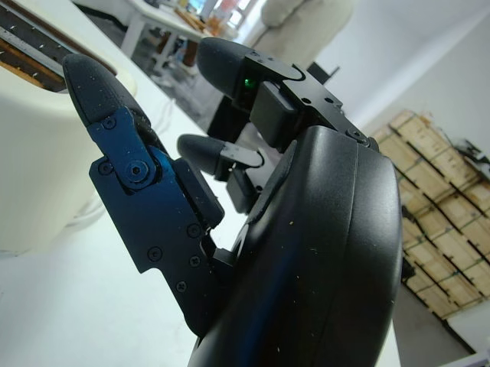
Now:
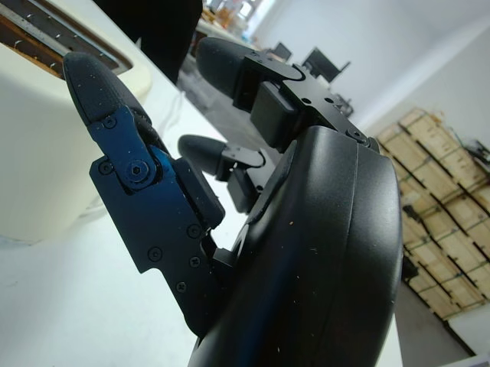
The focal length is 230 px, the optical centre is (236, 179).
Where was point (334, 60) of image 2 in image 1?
[323, 65]
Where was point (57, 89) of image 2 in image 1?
[38, 98]
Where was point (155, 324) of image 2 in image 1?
[145, 333]
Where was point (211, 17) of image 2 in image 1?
[201, 26]
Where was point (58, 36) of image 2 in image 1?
[41, 46]
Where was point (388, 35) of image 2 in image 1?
[376, 40]
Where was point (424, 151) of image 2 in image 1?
[415, 152]
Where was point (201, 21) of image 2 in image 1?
[191, 30]
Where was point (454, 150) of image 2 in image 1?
[444, 150]
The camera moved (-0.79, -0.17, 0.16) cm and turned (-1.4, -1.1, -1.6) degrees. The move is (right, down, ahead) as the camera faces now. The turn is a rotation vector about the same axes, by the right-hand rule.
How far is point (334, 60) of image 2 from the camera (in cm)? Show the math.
Same point in image 1: (323, 65)
Lens distortion: small
Without the rotation = (323, 65) rotated by (1.4, 1.1, 1.6) degrees = (333, 60)
Parallax in x = 333 − 334 = -1 px, too small to triangulate
Depth by eye ≈ 267.8 cm
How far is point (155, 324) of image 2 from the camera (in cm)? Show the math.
Same point in image 1: (145, 333)
Lens distortion: small
Without the rotation = (145, 333) rotated by (1.4, 1.1, 1.6) degrees = (147, 321)
Parallax in x = 147 − 155 = -8 px, too small to triangulate
Depth by eye ≈ 22.6 cm
